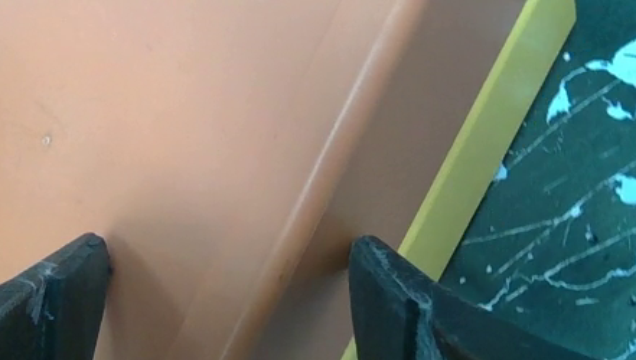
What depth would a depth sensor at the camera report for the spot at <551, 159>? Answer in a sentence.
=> Its depth is about 9.8in.
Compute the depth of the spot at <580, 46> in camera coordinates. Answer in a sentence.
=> It's 9.8in away.
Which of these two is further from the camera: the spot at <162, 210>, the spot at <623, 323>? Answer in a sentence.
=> That would be the spot at <623, 323>.
